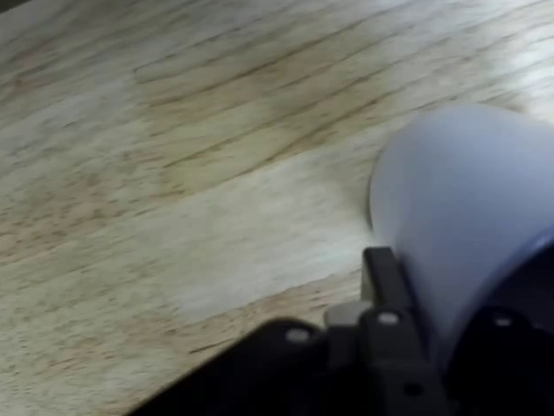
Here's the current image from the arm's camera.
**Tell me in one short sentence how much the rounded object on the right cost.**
I can't tell its price from the photo.

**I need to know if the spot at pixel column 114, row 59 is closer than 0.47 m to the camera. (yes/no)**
yes

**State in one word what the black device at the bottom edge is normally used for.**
Gripping

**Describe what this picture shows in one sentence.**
A black gripper reaches in at the bottom beside a smooth white cup-like object lying on its side on a light wood-grain surface.

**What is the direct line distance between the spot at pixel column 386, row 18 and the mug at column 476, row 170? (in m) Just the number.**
0.097

